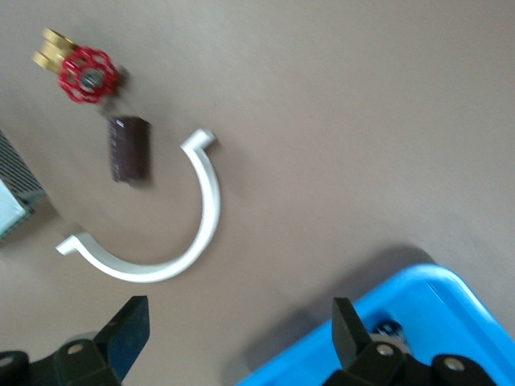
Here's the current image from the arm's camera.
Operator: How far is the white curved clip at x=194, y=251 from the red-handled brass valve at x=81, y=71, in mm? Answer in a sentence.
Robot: The white curved clip at x=194, y=251 and the red-handled brass valve at x=81, y=71 sit about 186 millimetres from each other.
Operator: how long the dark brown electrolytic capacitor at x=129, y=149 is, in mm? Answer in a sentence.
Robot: In the real world, the longest dimension of the dark brown electrolytic capacitor at x=129, y=149 is about 63 millimetres.
